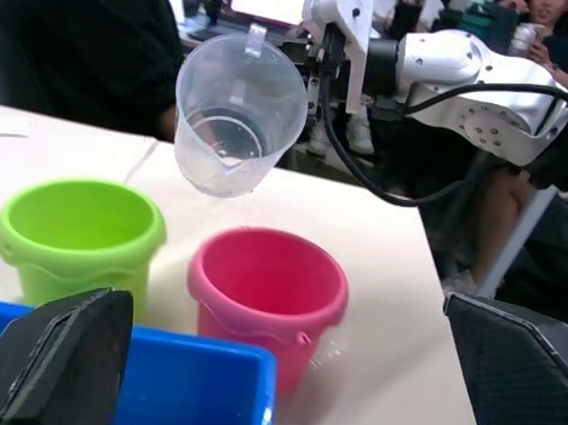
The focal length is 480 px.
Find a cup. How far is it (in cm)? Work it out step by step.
Position in the image: (239, 112)
Endpoints: (179, 113), (306, 116)
Size in pixels = √((306 − 179)² + (116 − 113)²) = 127 px
Physical size ≈ 9.1 cm
Depth = focal length × physical size / size in pixels = 480 × 9.1 / 127 = 34.4 cm
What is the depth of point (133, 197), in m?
0.351
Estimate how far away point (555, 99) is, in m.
0.328
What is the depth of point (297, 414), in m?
0.343
